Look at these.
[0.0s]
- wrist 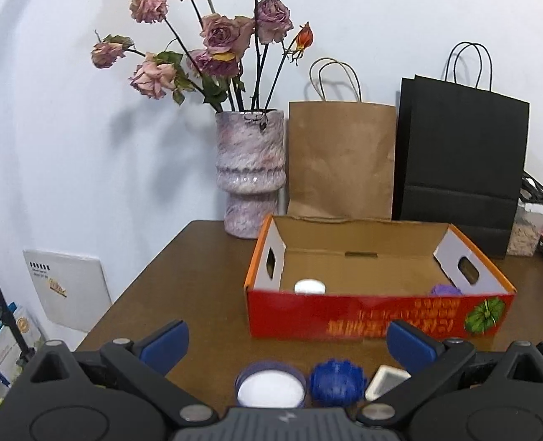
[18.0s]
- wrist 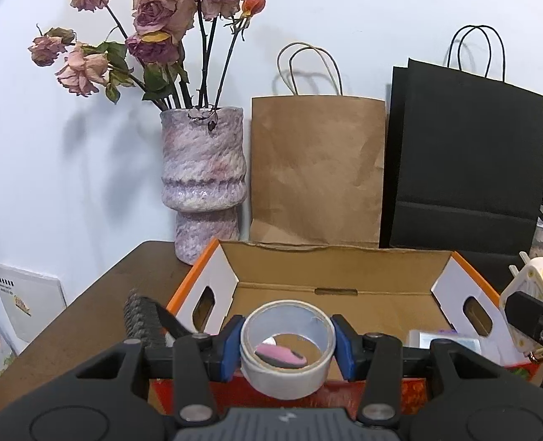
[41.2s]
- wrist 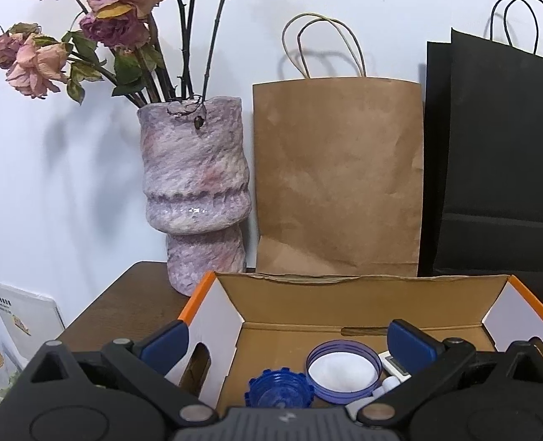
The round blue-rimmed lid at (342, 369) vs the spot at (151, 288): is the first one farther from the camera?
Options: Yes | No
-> No
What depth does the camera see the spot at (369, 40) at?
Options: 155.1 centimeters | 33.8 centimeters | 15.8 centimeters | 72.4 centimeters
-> 33.8 centimeters
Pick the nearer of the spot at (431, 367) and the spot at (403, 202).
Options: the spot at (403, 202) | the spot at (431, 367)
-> the spot at (431, 367)
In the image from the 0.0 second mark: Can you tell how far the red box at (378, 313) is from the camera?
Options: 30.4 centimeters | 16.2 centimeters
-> 30.4 centimeters
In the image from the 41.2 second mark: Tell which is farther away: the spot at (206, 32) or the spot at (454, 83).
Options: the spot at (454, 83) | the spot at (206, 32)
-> the spot at (206, 32)
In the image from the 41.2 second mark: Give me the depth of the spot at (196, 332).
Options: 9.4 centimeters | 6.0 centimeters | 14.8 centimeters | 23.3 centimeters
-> 23.3 centimeters
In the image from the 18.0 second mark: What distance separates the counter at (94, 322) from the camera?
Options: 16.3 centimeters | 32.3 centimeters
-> 32.3 centimeters
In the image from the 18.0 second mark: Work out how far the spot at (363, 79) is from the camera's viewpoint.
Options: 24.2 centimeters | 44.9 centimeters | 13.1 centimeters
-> 44.9 centimeters
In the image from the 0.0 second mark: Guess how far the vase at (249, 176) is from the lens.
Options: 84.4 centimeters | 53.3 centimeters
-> 53.3 centimeters
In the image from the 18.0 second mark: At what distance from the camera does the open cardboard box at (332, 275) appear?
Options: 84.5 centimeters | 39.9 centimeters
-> 39.9 centimeters
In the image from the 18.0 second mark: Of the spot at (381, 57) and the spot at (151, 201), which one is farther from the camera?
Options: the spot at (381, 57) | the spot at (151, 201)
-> the spot at (151, 201)
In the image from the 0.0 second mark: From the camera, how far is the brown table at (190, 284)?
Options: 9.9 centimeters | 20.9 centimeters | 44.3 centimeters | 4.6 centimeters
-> 44.3 centimeters
